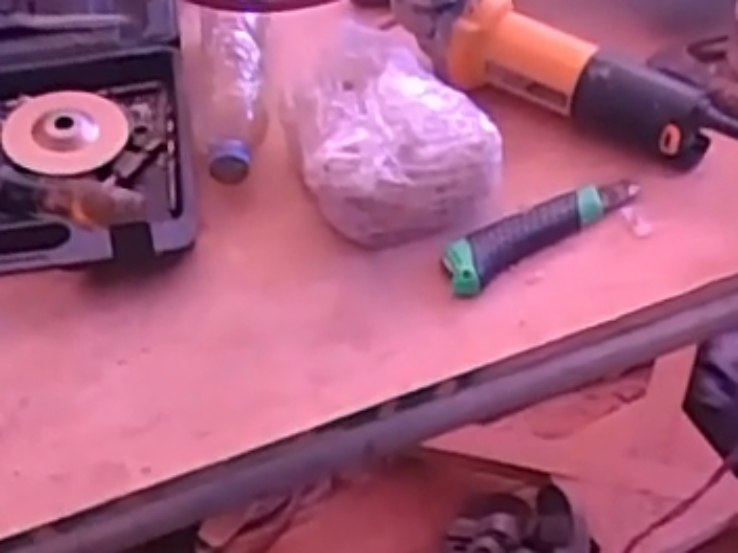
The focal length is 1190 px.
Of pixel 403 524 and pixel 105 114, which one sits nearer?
pixel 105 114

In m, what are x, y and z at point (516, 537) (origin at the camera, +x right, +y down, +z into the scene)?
(0.178, 0.316, 1.455)

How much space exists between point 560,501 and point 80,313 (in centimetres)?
82.4

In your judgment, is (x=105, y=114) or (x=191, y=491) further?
(x=105, y=114)

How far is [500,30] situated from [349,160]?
180mm

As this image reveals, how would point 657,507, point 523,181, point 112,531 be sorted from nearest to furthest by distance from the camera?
point 112,531
point 523,181
point 657,507

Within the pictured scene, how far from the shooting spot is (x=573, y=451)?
5.010ft

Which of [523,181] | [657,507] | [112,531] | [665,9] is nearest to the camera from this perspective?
[112,531]

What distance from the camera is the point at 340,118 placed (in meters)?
0.837

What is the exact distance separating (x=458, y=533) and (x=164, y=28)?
80.0 centimetres

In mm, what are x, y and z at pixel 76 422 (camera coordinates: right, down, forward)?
(-190, 95, 764)

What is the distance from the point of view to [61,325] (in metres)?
0.795

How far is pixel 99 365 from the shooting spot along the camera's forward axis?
0.783m

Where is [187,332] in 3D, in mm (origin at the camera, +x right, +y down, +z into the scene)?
(-122, 37, 795)

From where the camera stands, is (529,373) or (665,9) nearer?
(529,373)

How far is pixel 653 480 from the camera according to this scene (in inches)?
58.82

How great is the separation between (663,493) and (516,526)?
18.5 cm

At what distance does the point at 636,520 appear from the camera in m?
1.477

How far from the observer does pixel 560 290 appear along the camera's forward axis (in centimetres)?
83.0

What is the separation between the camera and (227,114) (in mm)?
878

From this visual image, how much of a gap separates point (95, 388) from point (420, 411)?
0.216 m

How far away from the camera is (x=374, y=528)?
59.05 inches

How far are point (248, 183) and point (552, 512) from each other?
2.490 ft
